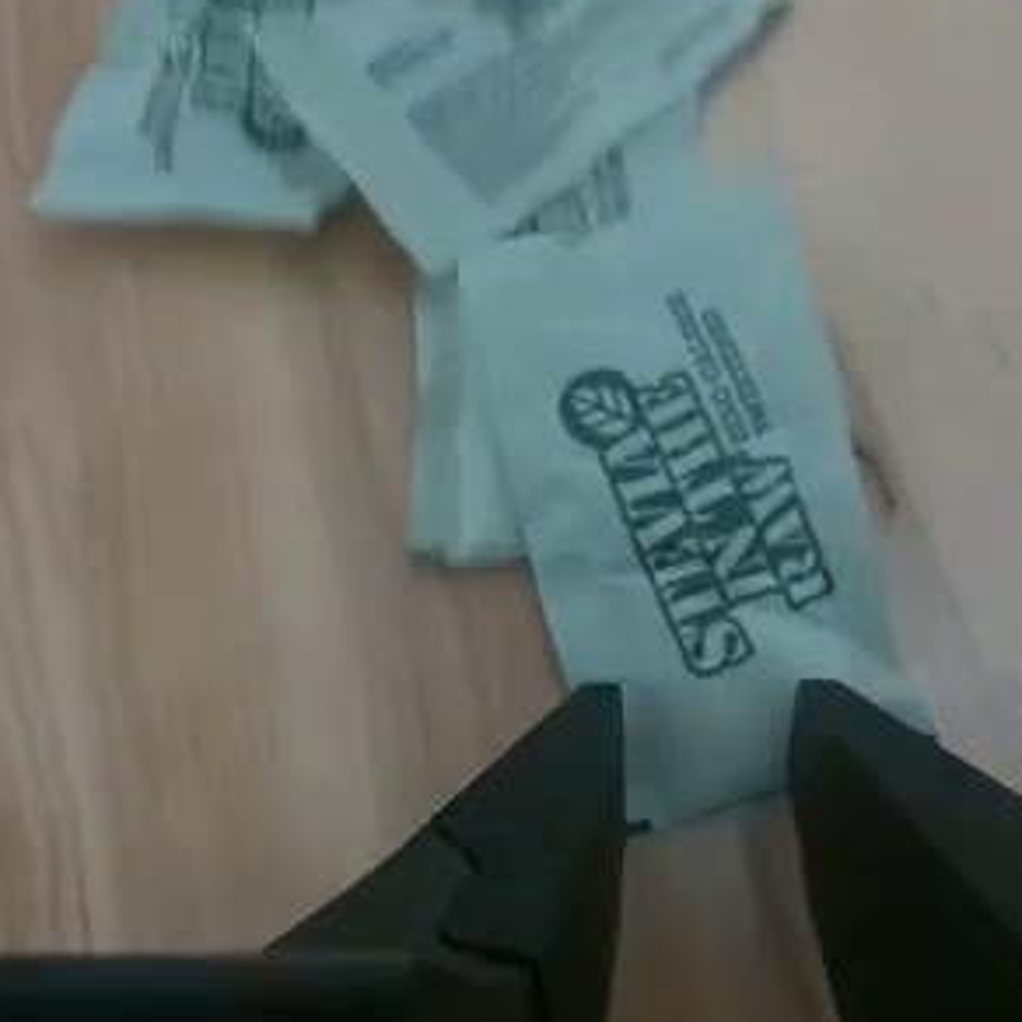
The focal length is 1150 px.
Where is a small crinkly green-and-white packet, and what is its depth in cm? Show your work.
Position in the image: (649, 330)
Edge pixels: (621, 228), (770, 789)
Size in the image = sqrt((770 - 621)^2 + (789 - 228)^2) = 580 px
Physical size ≈ 6.6 cm
Distance from the camera = focal length * physical size / size in the image = 1150 * 6.6 / 580 = 13.1 cm
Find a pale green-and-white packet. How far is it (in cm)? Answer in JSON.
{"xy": [463, 82], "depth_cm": 14.0}
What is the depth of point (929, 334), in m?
0.13
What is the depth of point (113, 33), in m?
0.14
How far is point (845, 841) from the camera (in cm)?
9.1
